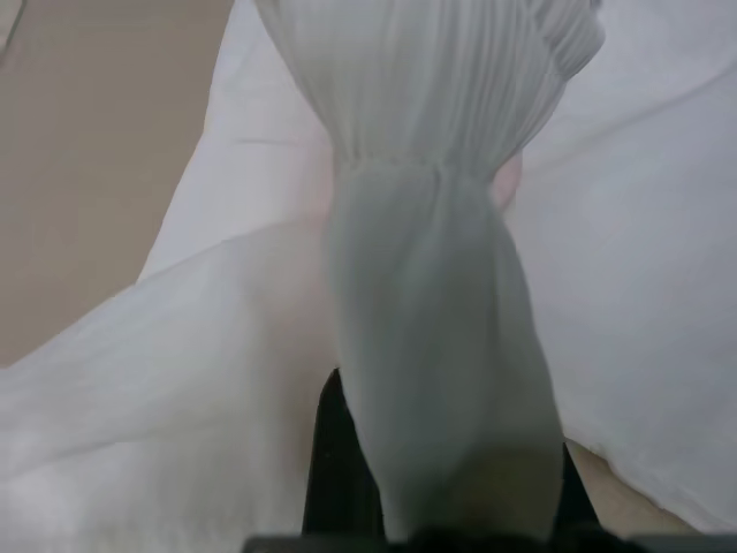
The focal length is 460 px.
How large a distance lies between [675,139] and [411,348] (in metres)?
0.166

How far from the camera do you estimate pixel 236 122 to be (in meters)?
0.188

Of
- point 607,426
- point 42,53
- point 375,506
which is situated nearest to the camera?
point 375,506

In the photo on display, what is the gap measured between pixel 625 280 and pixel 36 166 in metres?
0.246

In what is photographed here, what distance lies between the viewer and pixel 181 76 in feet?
0.662

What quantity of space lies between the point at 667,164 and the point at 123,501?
0.753 ft

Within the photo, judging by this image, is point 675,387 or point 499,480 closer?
point 499,480

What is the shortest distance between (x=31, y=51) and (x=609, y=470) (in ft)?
1.052

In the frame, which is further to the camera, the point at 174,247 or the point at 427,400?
the point at 174,247

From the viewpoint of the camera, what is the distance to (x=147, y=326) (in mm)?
161

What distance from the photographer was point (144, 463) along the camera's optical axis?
0.147m

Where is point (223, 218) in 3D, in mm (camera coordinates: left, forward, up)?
(55, 175, 23)

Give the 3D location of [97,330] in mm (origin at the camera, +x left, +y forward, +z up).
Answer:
(97, 163, -19)

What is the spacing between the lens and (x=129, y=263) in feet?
0.564

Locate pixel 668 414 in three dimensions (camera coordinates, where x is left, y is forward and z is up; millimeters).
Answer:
(-98, 146, -44)

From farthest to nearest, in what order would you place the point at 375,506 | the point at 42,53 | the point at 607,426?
the point at 42,53
the point at 607,426
the point at 375,506

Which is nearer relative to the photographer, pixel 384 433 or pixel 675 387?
pixel 384 433

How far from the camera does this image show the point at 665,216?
0.169 meters

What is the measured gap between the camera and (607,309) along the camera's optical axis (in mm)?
158

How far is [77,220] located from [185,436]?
0.100 m

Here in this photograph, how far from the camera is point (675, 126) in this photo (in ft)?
0.597

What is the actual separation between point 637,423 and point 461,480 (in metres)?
0.107

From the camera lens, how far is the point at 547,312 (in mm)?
160
